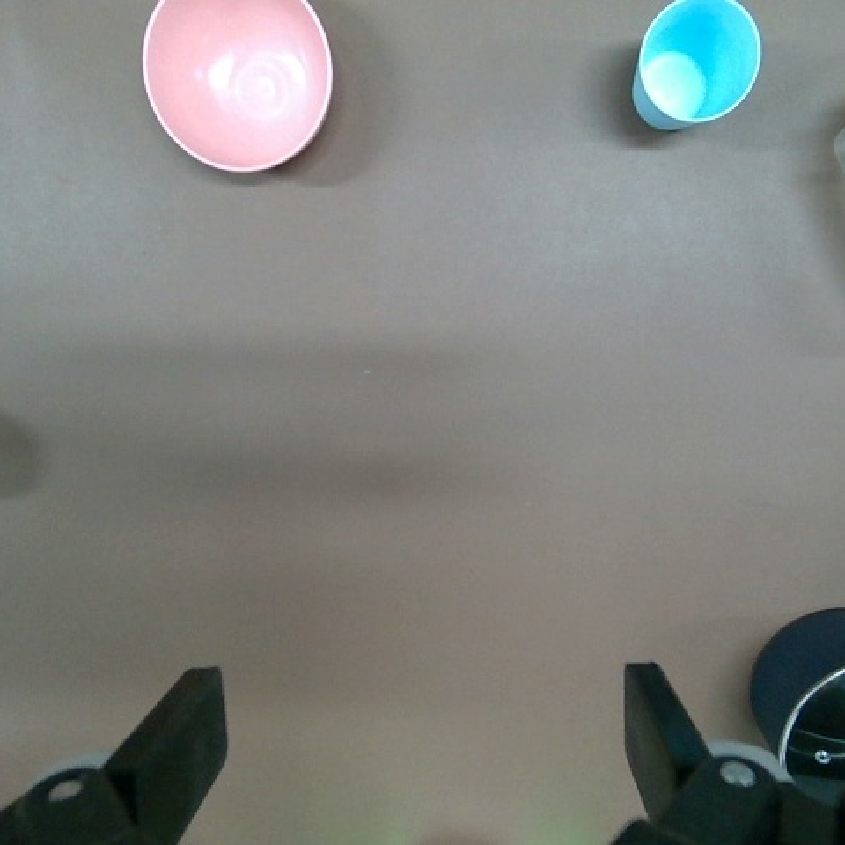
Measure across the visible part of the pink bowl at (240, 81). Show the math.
Physical size ~ 13.4 cm
Edges: (145, 86), (331, 86)
Size in the image = 331 - 145 = 186 px
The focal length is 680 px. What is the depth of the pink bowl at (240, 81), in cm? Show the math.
Depth = focal length * physical size / size in the image = 680 * 13.4 / 186 = 49.0 cm
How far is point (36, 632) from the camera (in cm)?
64.6
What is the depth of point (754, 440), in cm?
56.9
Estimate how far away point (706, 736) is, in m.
0.638
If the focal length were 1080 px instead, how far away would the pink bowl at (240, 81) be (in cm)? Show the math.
Depth = focal length * physical size / size in the image = 1080 * 13.4 / 186 = 77.8 cm
